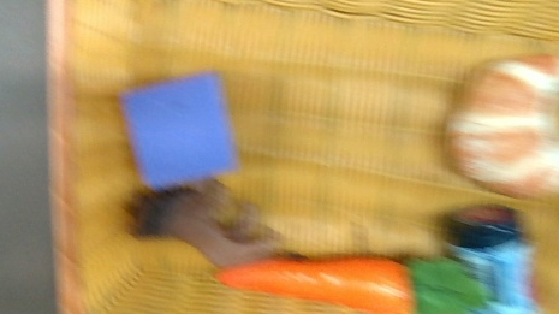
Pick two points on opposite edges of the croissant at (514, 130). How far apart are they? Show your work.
Actual size ≈ 9.4 cm
Opposite edges: (511, 59), (518, 196)
Size in pixels = √((518 - 511)² + (196 - 59)²) = 137 px
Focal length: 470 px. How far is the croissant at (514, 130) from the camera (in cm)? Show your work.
Distance = focal length × actual size / size in pixels = 470 × 9.4 / 137 = 32.2 cm
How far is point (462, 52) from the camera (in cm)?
33.7
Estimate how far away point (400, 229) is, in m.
0.37
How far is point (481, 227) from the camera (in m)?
0.33
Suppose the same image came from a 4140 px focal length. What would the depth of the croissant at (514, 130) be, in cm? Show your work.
Distance = focal length × actual size / size in pixels = 4140 × 9.4 / 137 = 284.1 cm
